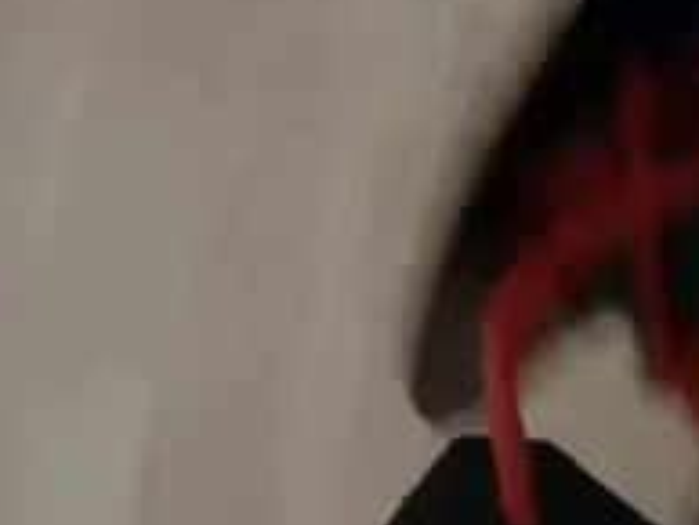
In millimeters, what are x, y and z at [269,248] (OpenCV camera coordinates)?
(-20, -4, 307)

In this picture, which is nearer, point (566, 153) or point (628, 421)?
point (566, 153)

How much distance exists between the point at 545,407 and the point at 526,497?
17.3 centimetres

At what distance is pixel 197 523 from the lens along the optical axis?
0.953ft

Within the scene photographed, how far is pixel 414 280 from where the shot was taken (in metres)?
0.284

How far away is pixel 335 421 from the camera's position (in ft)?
0.925

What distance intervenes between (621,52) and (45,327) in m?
0.246

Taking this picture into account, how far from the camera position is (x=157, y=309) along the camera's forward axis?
0.317m

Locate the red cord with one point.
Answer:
[505, 396]

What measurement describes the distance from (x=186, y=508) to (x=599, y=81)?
20.3 cm

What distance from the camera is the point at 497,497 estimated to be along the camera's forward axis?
0.292 feet

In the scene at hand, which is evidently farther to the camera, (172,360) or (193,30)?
(193,30)

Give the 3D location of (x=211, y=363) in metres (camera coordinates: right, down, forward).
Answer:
(-0.035, 0.026, 0.304)

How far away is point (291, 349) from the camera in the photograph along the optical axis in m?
0.294

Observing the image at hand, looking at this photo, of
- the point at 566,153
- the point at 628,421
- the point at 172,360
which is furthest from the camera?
the point at 172,360

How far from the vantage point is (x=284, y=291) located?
30.0 centimetres

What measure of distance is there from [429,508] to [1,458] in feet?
0.859

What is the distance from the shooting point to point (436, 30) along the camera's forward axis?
0.305 m
